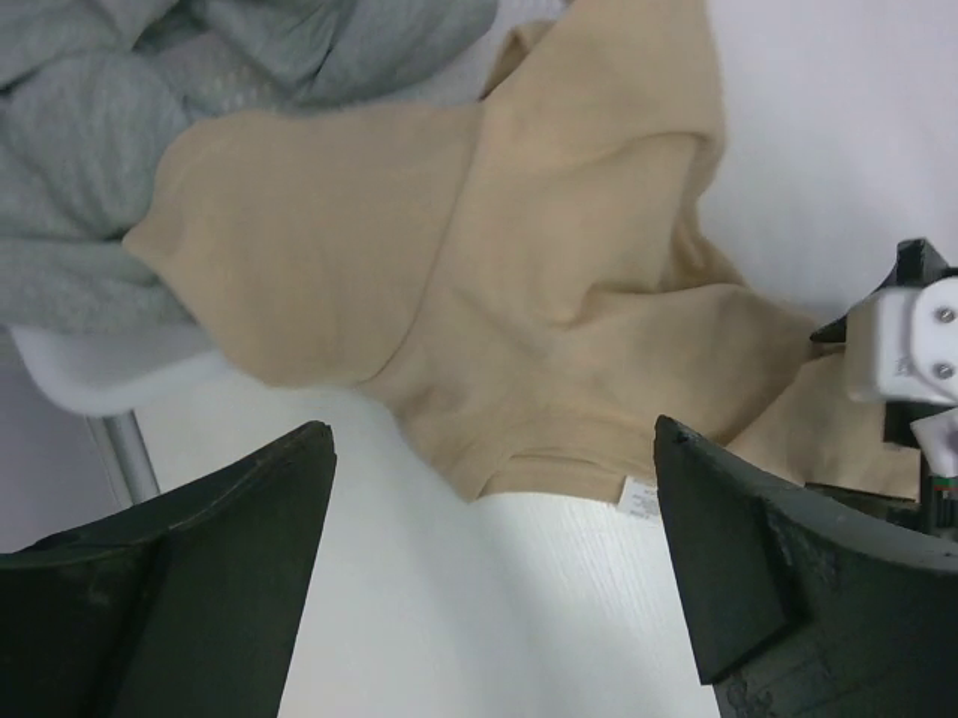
- Poking the grey-green cloth t-shirt located at <180, 90> so it moves toward the image's vertical centre line: left or right side?
A) right
B) left
- B
- To drag the small white sewn-in tag located at <641, 497> away from the centre of the photo, which way should it be pulled, right or left?
A) left
B) right
- B
